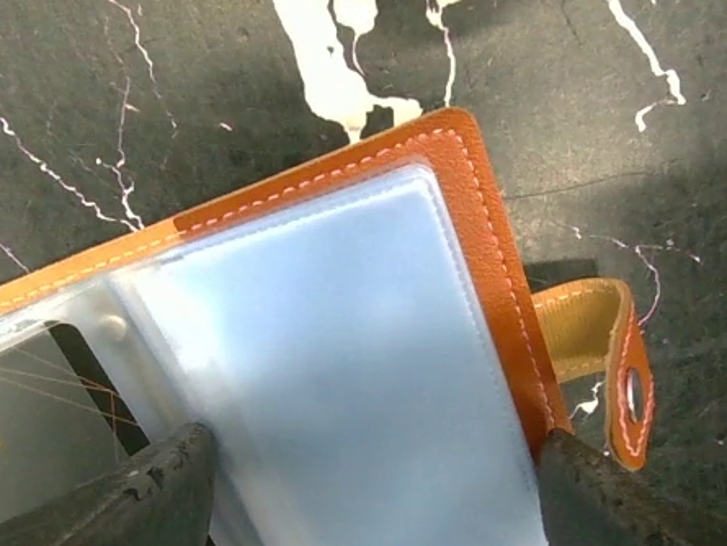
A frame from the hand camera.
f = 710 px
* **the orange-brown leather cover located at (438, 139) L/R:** right
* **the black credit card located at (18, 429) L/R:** left
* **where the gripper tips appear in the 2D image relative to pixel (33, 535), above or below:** above
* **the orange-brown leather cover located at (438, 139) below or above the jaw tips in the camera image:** above
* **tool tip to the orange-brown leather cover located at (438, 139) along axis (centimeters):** 2.6
